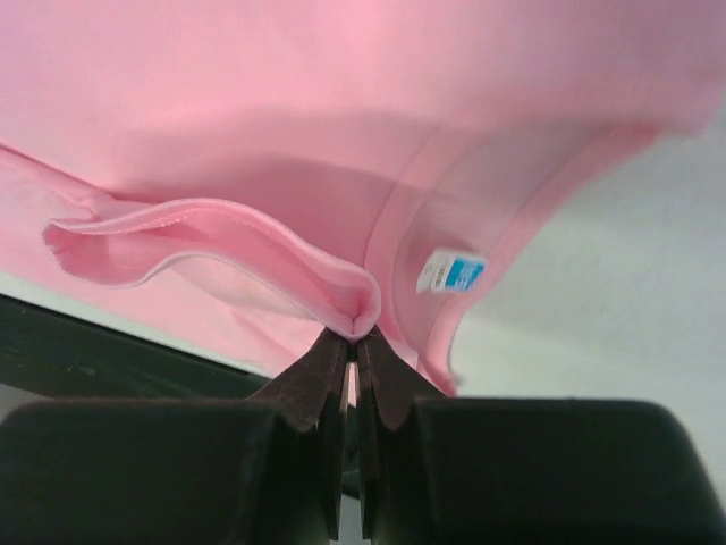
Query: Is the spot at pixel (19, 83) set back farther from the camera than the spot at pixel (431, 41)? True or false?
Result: True
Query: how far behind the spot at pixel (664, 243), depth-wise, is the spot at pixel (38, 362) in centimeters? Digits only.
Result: 17.9
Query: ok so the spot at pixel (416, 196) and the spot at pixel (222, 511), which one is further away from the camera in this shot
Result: spot at pixel (416, 196)
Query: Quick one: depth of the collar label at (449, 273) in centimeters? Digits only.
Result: 21.0
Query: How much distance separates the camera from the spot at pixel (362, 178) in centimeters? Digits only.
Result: 18.5
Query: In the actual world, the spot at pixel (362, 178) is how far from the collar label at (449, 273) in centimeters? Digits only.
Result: 6.2
